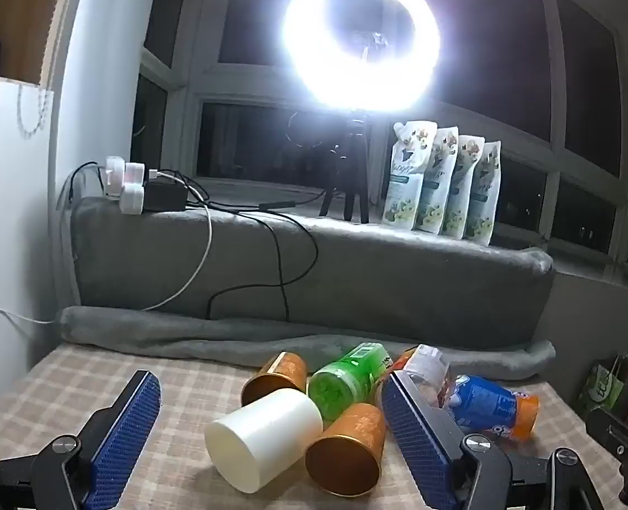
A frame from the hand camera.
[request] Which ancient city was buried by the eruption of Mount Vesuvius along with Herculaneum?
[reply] Pompeii
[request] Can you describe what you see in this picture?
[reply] Cups and bottles lie in a pile on a checked cloth between blue-padded gripper fingers, in front of a grey covered ledge with a bright ring light and four pouches by dark windows.
[request] Which of these two is further from the camera: the green cup located at x=347, y=373, the white cup located at x=264, y=440?
[reply] The green cup
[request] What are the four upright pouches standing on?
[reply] The grey covered ledge
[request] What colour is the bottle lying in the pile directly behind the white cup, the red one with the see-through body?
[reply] Green
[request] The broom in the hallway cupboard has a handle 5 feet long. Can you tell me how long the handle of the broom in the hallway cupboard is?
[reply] 5 feet
